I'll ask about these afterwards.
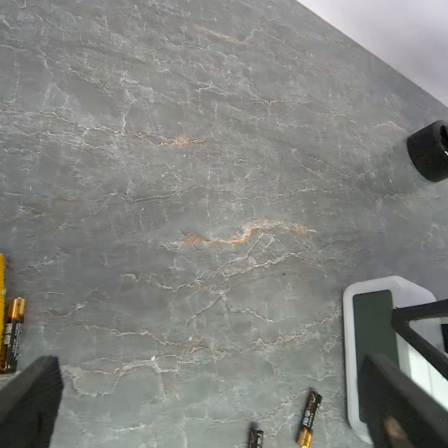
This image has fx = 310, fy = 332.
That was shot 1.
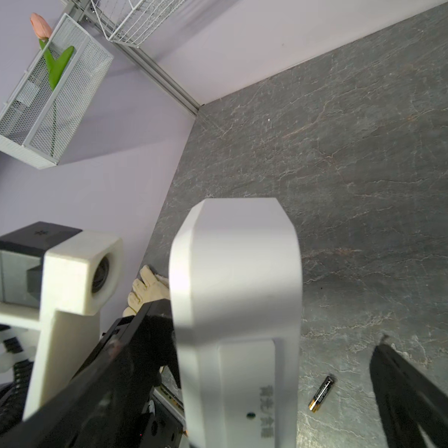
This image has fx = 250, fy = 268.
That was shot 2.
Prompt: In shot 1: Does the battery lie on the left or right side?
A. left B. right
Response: A. left

